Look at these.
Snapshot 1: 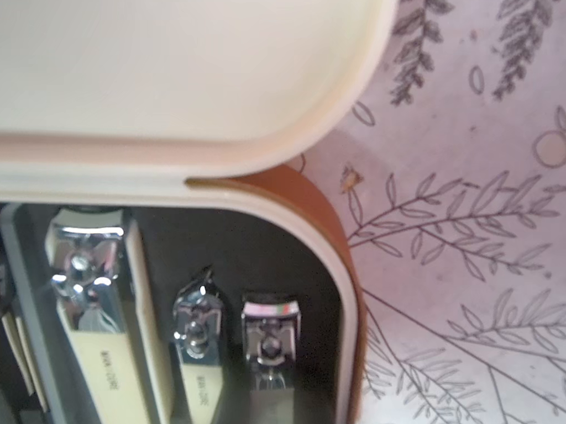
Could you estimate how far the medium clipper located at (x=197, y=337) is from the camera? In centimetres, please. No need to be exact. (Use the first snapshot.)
9cm.
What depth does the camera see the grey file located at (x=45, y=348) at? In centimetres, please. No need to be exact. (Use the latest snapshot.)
9cm.
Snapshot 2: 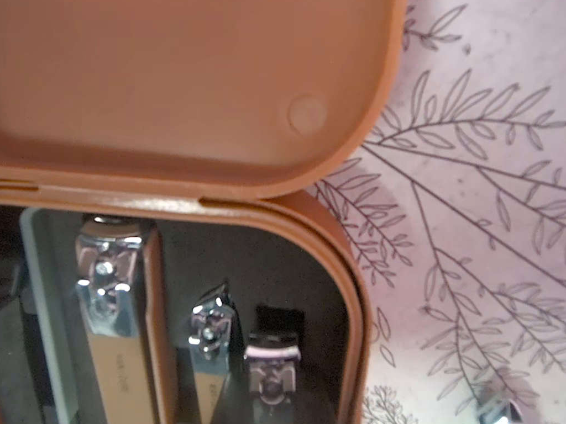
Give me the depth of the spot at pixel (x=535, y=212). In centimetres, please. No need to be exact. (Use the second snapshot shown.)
9cm.
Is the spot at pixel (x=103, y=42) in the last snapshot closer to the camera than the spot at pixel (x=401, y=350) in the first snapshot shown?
Yes.
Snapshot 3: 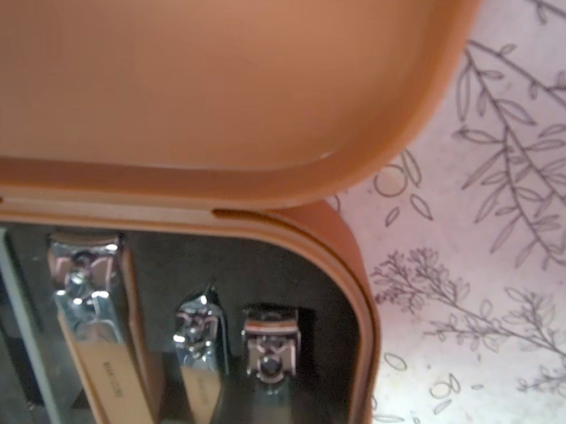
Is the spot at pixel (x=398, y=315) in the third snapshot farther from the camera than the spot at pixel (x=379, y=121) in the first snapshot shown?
Yes.
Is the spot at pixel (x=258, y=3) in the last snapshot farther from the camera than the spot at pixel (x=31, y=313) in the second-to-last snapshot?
No.
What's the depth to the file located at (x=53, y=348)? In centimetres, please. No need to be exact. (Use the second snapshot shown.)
10cm.
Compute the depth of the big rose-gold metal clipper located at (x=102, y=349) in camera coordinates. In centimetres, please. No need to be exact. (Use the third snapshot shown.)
9cm.
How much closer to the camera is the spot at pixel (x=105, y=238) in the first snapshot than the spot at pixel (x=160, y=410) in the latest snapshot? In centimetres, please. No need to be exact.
2cm.
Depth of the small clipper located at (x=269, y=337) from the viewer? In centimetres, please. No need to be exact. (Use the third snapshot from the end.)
9cm.
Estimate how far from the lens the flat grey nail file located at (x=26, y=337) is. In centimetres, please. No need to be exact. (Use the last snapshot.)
9cm.
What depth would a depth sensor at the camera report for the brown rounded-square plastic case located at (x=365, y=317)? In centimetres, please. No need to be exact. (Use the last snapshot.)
8cm.
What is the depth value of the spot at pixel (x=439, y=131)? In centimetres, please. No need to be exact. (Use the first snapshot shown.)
8cm.
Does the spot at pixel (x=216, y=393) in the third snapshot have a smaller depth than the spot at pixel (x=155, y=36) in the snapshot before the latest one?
No.
